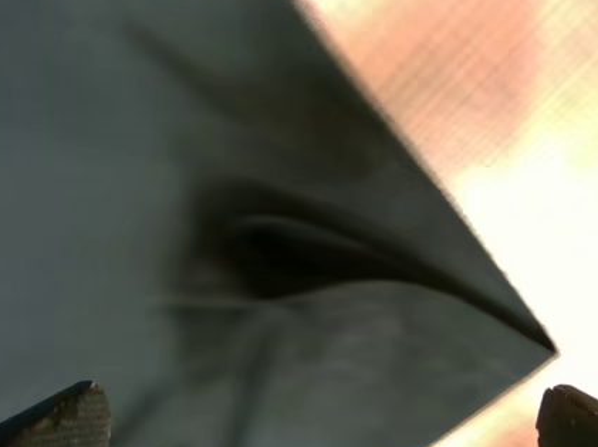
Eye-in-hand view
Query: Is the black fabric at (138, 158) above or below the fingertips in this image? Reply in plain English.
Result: The black fabric at (138, 158) appears above the fingertips in the image.
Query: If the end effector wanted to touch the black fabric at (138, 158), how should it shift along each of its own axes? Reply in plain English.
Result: In the tool frame, the black fabric at (138, 158) is offset from the fingertips by 3 inches left, 1 inch up and 3 inches forward.
